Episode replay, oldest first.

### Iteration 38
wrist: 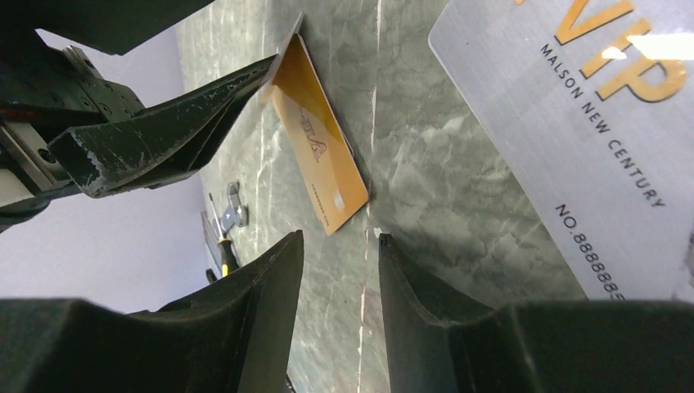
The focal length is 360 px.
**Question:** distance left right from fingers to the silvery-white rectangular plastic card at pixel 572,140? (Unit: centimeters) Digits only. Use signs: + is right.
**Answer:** 5.2

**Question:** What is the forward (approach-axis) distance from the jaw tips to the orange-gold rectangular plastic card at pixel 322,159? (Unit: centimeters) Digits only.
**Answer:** 4.8


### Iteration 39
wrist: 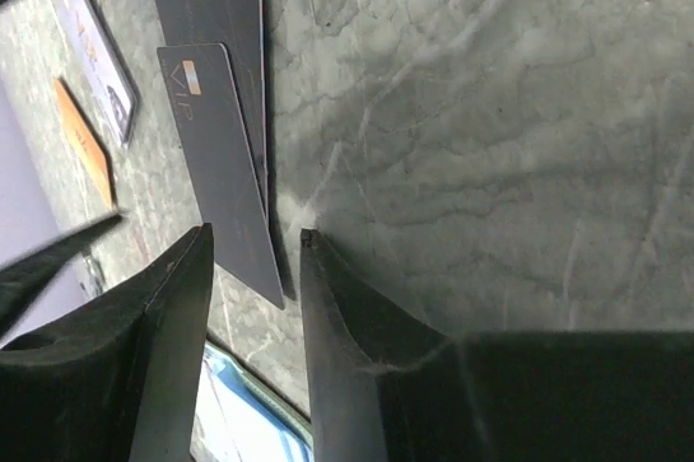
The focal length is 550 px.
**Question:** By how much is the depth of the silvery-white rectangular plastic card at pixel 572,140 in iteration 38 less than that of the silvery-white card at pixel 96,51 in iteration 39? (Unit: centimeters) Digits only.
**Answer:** 18.5


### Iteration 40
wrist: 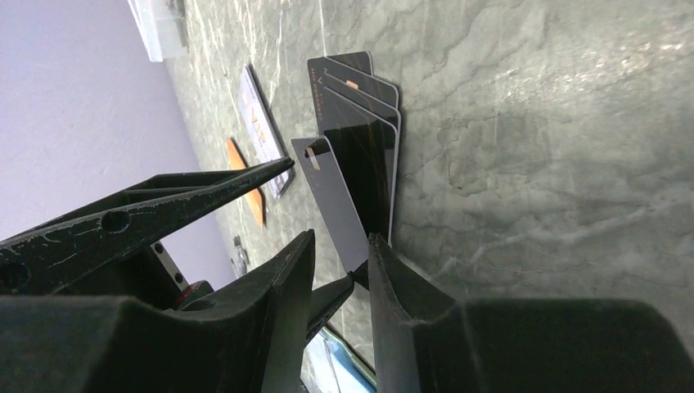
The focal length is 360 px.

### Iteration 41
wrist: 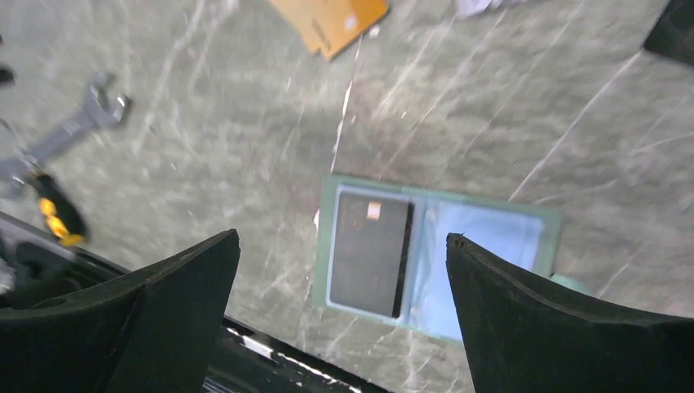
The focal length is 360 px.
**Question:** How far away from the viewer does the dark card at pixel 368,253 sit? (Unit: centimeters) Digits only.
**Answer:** 26.2


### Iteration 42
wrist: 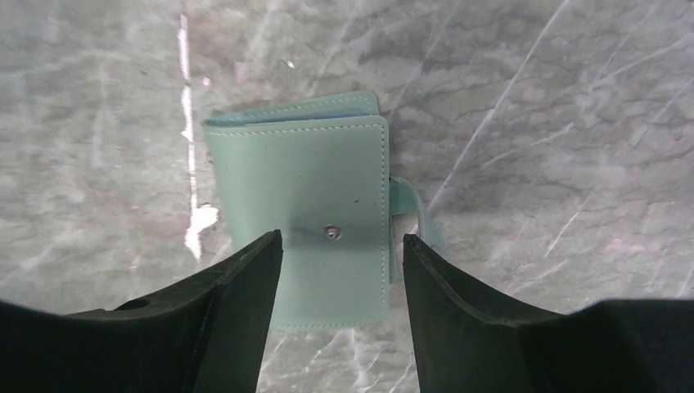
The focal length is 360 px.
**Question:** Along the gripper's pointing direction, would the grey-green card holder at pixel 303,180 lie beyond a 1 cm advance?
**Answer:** Yes

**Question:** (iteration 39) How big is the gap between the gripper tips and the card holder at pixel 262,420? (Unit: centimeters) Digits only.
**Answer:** 11.1

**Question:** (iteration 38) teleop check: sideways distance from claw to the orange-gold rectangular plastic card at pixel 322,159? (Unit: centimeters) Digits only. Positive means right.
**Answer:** -1.0

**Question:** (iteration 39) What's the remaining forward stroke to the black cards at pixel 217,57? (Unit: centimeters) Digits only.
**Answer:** 4.5

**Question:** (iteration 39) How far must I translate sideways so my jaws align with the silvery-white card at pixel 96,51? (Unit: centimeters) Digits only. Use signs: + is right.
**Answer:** -7.9

